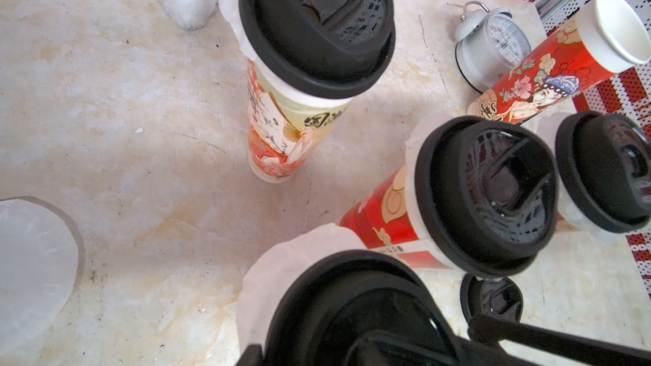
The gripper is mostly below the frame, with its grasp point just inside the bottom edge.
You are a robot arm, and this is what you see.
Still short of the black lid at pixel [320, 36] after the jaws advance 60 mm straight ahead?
Yes.
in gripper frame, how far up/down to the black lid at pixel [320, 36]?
Up: 103 mm.
